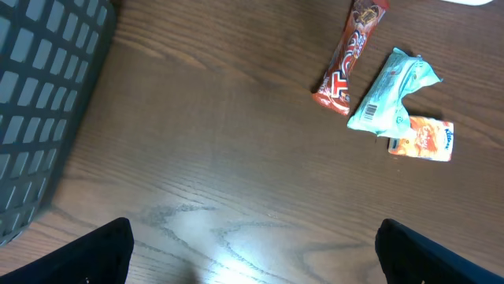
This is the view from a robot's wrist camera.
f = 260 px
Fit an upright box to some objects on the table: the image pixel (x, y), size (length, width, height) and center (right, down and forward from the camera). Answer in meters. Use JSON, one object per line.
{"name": "teal plastic wrapper", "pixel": [382, 112], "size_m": [0.124, 0.068, 0.050], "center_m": [0.191, -0.061, 0.339]}
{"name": "orange and white packet", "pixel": [431, 139], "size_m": [0.078, 0.054, 0.030], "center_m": [0.231, -0.005, 0.350]}

